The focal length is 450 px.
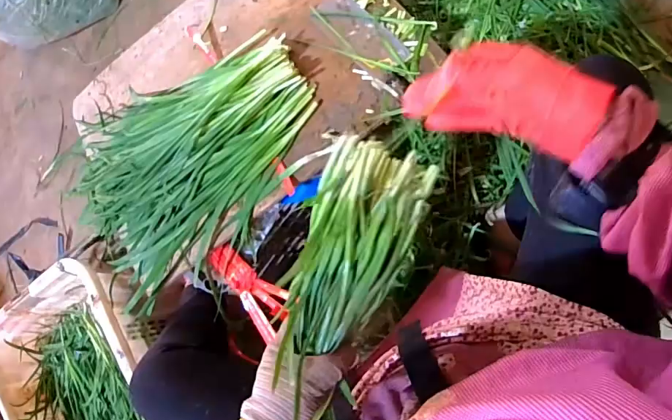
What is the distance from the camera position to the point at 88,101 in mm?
777

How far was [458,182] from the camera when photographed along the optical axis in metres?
0.755

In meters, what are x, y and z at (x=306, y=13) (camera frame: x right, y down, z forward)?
(-0.053, -0.319, 0.684)

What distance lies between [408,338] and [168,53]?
63.0 cm

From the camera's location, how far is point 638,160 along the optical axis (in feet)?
0.901

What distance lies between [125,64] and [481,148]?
68.9 cm

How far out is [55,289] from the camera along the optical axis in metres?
0.709

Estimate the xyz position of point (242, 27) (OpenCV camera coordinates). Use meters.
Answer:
(-0.166, -0.306, 0.711)

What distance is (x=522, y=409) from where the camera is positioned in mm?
262

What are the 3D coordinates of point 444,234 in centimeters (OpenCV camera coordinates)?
(18.8, 4.5, 77.0)

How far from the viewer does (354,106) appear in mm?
649

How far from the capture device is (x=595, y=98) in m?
0.280

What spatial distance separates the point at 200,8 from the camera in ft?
2.464

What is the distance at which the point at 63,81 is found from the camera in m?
1.265
